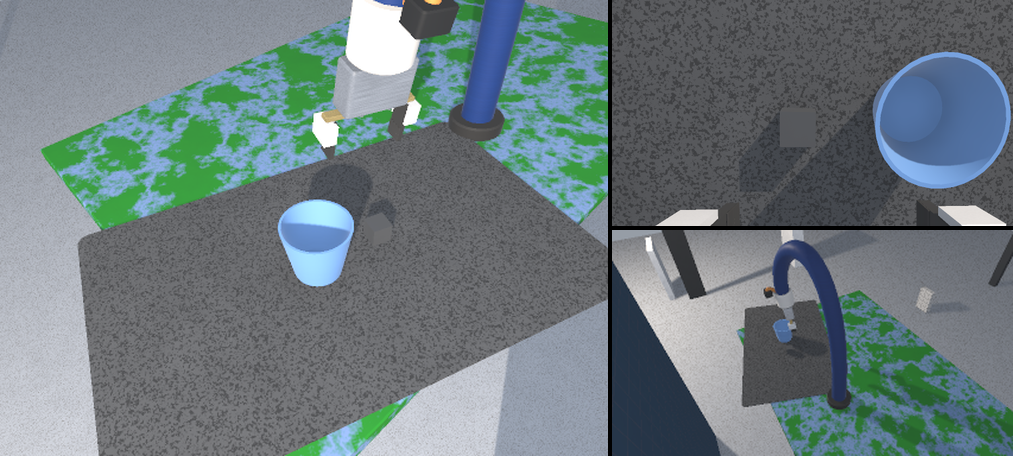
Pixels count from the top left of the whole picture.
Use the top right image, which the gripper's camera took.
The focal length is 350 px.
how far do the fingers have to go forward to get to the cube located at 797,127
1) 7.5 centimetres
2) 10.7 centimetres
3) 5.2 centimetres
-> 2
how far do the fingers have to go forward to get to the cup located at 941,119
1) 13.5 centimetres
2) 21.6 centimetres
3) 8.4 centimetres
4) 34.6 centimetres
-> 1
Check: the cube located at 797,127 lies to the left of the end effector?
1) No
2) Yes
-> 2
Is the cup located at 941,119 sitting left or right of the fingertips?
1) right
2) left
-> 1
